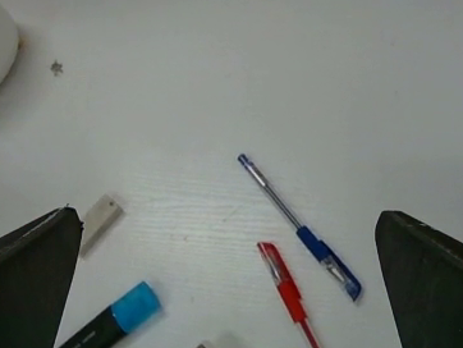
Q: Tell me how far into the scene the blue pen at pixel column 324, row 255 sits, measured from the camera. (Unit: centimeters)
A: 36.9
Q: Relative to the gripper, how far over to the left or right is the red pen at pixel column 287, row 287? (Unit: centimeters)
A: right: 4.5
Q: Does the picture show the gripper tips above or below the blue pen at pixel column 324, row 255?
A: above
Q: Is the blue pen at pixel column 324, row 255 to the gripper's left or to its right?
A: right
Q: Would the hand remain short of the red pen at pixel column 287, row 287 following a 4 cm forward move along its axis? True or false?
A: true
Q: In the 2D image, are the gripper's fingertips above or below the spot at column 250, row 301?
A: above
